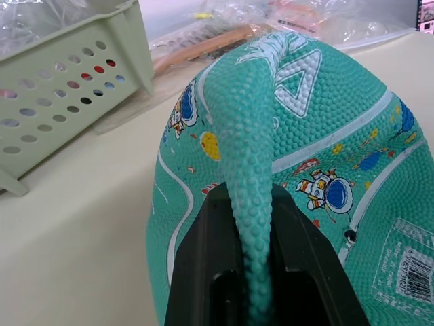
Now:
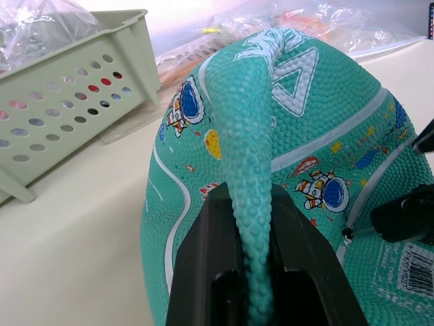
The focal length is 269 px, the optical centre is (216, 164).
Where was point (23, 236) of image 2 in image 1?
[18, 230]
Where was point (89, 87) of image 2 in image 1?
[82, 75]
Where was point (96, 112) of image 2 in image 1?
[89, 101]
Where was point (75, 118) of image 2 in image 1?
[68, 108]
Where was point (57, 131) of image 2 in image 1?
[50, 121]
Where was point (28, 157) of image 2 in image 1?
[19, 148]
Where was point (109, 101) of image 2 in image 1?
[102, 90]
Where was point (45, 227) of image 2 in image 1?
[41, 220]
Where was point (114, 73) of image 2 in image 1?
[107, 61]
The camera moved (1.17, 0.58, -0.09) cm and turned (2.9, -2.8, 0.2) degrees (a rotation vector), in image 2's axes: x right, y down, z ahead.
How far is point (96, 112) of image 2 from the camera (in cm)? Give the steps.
Same point in image 1: (89, 101)
Lens distortion: small
With the camera's turn undone = (89, 101) rotated by (-2.9, 2.8, -0.2) degrees = (106, 117)
Parallax in x = 106 − 96 = 10 px
Pixels from centre = 106 − 216 = -110 px
Depth = (focal length × move right − pixels from centre × move ahead) ÷ parallax = (269 × 1.17 − (-110) × (-0.09)) ÷ 10 = (314.73 − 9.9) ÷ 10 = 304.83 ÷ 10 = 30.5 cm
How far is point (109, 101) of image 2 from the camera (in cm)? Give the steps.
Same point in image 1: (102, 90)
Lens distortion: small
With the camera's turn undone = (102, 90) rotated by (-2.9, 2.8, -0.2) degrees = (118, 106)
Parallax in x = 118 − 109 = 9 px, too small to triangulate
Depth ≈ 31.7 cm
